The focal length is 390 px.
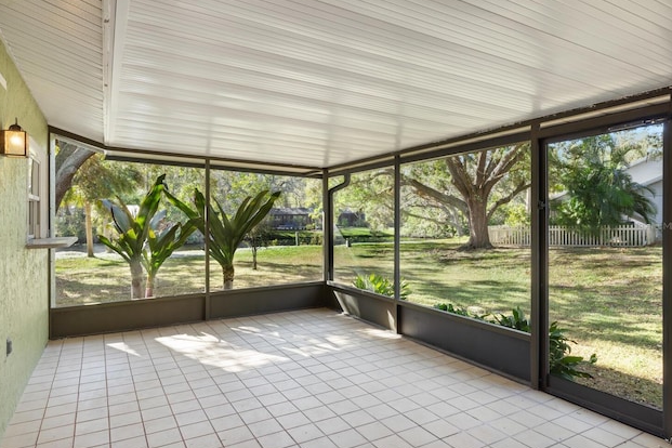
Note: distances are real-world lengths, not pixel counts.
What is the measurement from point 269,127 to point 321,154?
1671 mm

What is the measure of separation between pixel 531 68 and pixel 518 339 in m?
2.56

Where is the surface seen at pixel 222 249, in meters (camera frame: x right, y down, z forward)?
(-1.92, 0.43, 6.52)

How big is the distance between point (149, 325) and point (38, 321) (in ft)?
5.11

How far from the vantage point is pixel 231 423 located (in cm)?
297

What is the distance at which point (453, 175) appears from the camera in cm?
695

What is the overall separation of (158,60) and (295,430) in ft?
8.96

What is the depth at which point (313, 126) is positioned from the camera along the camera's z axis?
4098 millimetres

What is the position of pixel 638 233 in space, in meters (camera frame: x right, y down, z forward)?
(2.36, 0.07, 3.02)

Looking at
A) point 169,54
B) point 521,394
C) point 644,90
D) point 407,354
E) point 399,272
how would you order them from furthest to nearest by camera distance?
1. point 399,272
2. point 407,354
3. point 521,394
4. point 644,90
5. point 169,54

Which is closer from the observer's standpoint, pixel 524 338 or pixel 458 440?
pixel 458 440

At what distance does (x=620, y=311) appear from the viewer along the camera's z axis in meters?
3.21

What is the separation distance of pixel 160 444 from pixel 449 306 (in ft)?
11.8

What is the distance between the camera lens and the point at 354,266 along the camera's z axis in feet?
24.3

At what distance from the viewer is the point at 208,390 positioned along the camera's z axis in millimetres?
3558

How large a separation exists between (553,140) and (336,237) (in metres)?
4.41

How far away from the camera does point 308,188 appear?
7.84 metres

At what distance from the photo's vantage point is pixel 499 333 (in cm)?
401

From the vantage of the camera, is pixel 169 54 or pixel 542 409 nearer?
pixel 169 54

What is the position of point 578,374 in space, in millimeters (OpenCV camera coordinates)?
(2181, 1358, 3478)

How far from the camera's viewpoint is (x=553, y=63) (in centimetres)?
242

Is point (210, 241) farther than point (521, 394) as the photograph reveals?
Yes

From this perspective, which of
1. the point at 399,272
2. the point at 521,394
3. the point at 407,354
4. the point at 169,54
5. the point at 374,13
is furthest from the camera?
the point at 399,272
